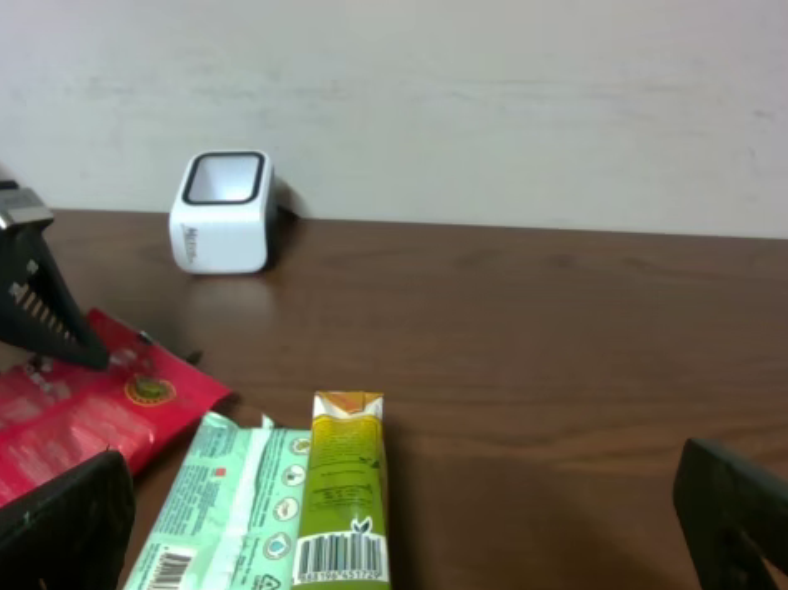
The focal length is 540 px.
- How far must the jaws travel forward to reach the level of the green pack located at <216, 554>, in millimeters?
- Looking down the gripper's axis, the fingertips are behind the green pack located at <216, 554> by 99mm.
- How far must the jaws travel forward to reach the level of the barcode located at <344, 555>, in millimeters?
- Looking down the gripper's axis, the fingertips are behind the barcode located at <344, 555> by 72mm.
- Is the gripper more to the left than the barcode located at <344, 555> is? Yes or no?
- No.
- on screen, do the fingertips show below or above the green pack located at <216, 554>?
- The fingertips appear above the green pack located at <216, 554> in the picture.
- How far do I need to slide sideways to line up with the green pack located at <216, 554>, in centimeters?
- The side offset from the fingertips to the green pack located at <216, 554> works out to 8.0cm to the left.
